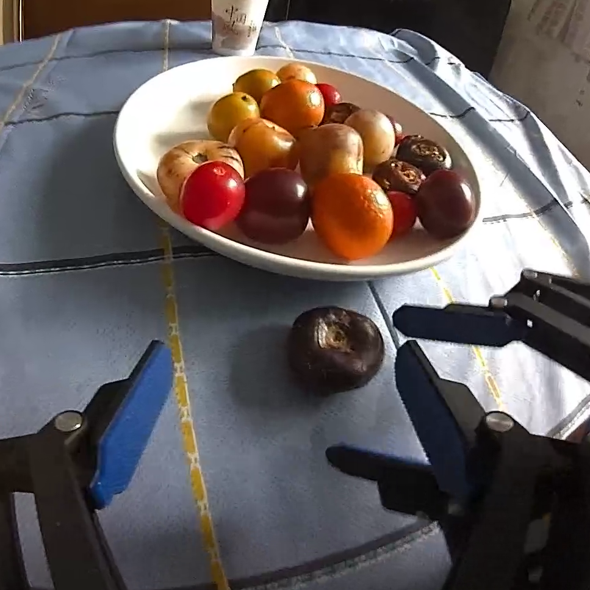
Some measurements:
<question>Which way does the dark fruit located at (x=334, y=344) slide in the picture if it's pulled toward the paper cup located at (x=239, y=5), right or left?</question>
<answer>left</answer>
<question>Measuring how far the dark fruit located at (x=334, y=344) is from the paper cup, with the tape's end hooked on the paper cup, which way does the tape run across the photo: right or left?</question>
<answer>right</answer>
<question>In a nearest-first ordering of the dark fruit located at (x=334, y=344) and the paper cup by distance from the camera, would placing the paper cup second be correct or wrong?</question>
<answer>correct</answer>
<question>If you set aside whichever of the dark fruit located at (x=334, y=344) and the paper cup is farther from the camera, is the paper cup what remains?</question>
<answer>no</answer>
